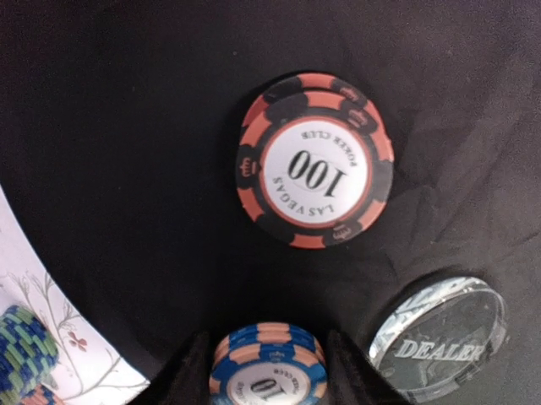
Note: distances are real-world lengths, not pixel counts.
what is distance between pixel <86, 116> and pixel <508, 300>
About 16.9 centimetres.
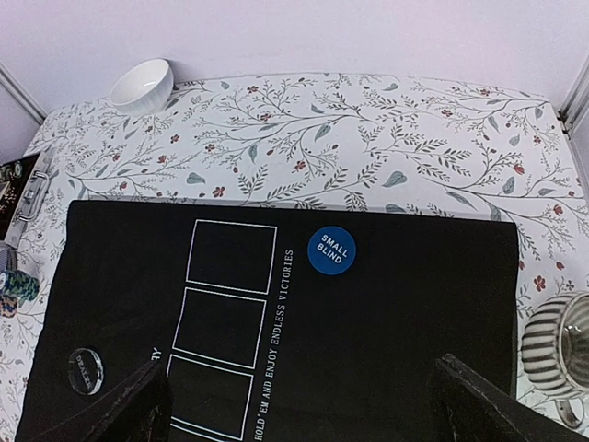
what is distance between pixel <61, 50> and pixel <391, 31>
About 61.9 centimetres.
